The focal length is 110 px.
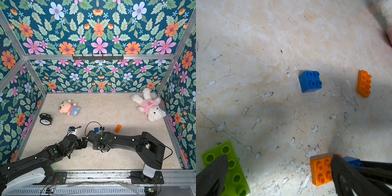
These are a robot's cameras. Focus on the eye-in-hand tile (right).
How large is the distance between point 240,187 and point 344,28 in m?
0.417

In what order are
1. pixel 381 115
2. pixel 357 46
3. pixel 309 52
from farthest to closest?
pixel 357 46, pixel 381 115, pixel 309 52

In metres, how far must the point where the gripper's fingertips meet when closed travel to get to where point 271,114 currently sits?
0.081

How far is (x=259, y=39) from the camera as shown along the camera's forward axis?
0.189 meters

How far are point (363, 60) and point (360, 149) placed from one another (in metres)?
0.236

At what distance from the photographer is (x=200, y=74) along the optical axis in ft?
0.427

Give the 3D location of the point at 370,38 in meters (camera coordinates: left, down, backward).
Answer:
(-0.255, -0.188, -0.410)

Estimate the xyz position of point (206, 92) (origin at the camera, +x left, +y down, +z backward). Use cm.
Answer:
(11.4, -0.6, -12.9)

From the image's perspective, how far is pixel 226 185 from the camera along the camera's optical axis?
10.9 centimetres

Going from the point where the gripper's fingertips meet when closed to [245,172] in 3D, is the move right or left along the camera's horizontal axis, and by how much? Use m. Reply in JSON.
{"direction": "left", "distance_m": 0.049}

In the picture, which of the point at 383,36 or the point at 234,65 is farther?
the point at 383,36

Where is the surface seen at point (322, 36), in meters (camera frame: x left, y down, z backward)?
(-0.067, -0.140, -0.280)

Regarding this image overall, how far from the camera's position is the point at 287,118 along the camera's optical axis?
0.178 meters

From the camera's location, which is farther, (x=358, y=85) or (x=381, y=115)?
(x=381, y=115)

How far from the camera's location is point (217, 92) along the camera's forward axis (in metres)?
0.135

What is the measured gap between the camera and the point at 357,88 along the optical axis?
293 millimetres

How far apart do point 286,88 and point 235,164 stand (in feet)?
0.409

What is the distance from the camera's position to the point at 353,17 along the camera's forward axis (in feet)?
1.279

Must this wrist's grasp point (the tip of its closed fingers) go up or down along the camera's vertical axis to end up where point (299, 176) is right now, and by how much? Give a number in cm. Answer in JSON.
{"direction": "down", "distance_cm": 5.8}

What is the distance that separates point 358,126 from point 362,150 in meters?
0.046

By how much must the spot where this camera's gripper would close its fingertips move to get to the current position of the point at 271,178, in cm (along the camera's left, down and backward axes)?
(1.9, 5.1, -5.0)

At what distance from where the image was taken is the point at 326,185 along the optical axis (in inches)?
7.28

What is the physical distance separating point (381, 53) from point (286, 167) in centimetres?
47.6

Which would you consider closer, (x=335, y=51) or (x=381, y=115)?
(x=335, y=51)

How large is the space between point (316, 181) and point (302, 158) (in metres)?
0.035

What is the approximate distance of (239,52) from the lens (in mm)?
165

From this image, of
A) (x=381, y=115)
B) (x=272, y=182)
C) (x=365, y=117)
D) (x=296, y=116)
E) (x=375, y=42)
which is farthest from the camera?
(x=375, y=42)
